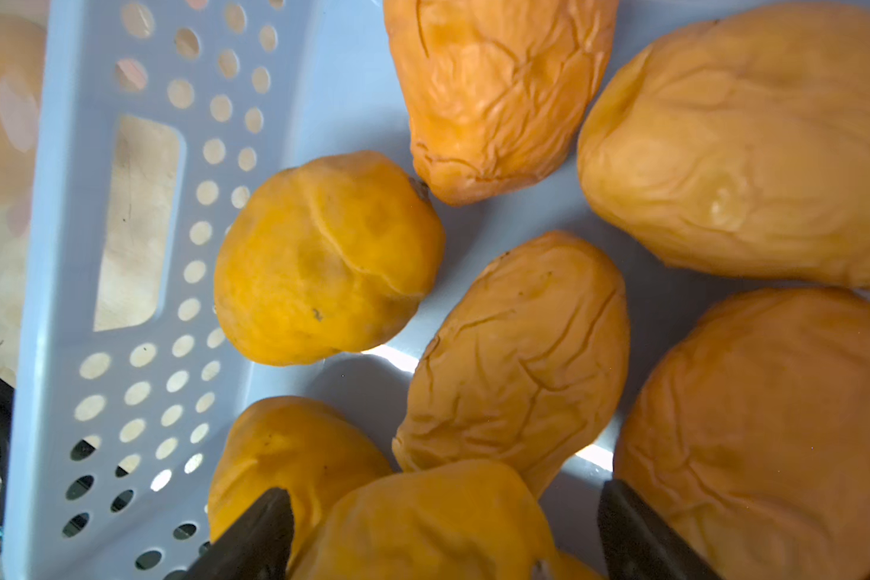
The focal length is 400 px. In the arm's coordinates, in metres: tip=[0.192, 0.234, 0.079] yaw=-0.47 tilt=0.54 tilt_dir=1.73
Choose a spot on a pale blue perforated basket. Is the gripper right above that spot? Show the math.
Pale blue perforated basket: at (77, 247)
Spot straight below the gripper: (449, 509)
Gap right in the image ≈ -0.114 m
Gap up in the image ≈ 0.059 m
Image right, in the arm's axes = (cos(yaw), sin(yaw)) = (cos(-0.47), sin(-0.47)) = (0.892, -0.453)
Image up, in the arm's axes = (-sin(yaw), cos(yaw)) = (0.453, 0.892)
Move = gap right × image right + gap up × image up = -0.114 × (0.892, -0.453) + 0.059 × (0.453, 0.892) = (-0.075, 0.104) m
Goal = tip + move = (0.192, 0.234) + (-0.075, 0.104) = (0.117, 0.338) m
Distance to move = √((-0.075)² + 0.104²) = 0.128 m
Lined up (within 0.02 m)? 0.128 ≥ 0.02, so no
